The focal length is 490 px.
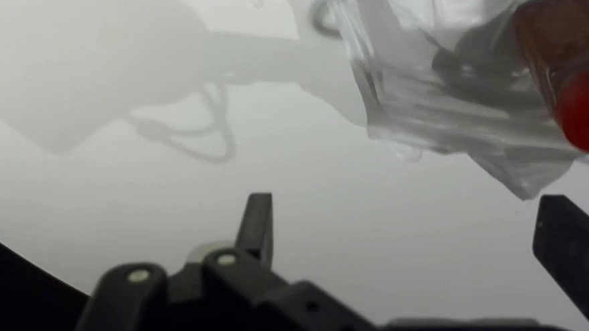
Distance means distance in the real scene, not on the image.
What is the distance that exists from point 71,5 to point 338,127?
21.7cm

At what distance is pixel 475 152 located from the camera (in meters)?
0.281

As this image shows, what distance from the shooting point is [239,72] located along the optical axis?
1.233 feet

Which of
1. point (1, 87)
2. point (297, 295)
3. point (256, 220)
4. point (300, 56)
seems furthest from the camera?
point (1, 87)

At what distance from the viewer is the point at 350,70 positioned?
0.363m

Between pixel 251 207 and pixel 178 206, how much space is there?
35.5 centimetres

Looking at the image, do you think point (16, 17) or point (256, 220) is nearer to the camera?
point (256, 220)

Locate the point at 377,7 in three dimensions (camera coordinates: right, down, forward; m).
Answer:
(0.054, -0.103, 0.314)

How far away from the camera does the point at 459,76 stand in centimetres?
34.2

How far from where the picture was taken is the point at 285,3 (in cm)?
33.4

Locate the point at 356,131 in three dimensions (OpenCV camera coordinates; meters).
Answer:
(0.051, -0.028, 0.402)

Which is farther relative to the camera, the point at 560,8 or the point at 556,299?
the point at 556,299

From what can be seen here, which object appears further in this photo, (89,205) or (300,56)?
(89,205)

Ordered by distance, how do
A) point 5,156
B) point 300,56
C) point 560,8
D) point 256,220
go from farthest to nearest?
point 5,156, point 300,56, point 560,8, point 256,220

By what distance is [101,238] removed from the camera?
531 mm

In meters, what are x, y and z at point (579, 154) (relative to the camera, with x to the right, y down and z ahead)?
(0.162, -0.006, 0.274)

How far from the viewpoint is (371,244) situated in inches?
19.45

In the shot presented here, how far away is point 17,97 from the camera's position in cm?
41.7

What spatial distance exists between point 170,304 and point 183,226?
1.329 ft

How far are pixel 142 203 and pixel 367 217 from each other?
0.718ft

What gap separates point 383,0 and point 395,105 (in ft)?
0.248

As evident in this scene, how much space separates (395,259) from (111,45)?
33.1 cm

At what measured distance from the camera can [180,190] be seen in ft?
1.543
